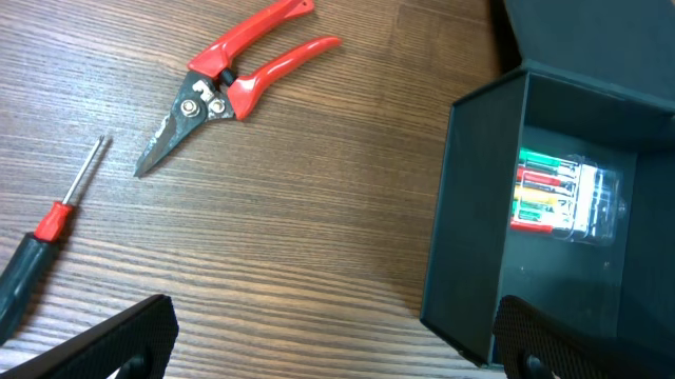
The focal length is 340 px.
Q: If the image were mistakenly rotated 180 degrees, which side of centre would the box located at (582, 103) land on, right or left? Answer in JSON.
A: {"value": "left"}
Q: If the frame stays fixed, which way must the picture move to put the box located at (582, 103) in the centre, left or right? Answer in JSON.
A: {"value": "left"}
